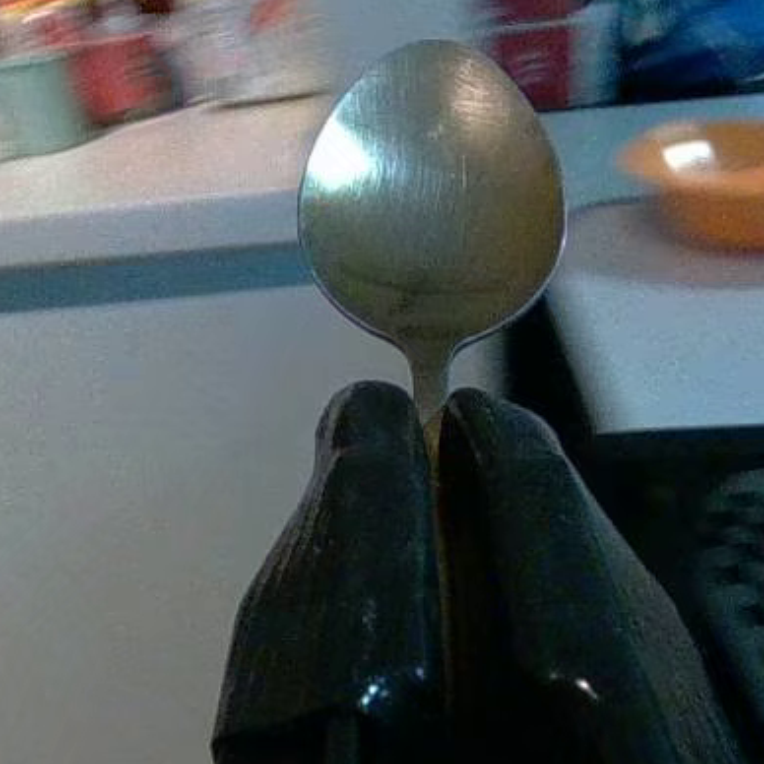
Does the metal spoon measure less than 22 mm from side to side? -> No
